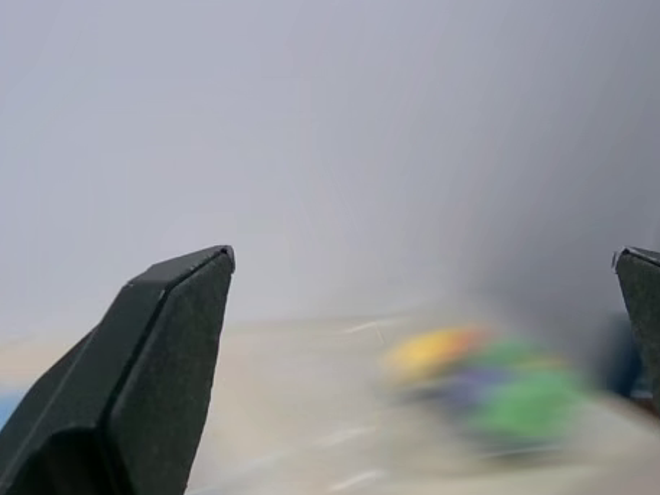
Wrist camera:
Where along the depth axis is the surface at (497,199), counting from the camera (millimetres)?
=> 771 millimetres
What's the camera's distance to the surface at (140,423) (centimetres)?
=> 6.7 centimetres
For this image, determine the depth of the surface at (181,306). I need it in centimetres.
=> 8.0 centimetres
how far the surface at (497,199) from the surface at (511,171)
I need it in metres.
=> 0.044 metres
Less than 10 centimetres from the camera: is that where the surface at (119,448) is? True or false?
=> true
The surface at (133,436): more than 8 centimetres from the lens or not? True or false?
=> false
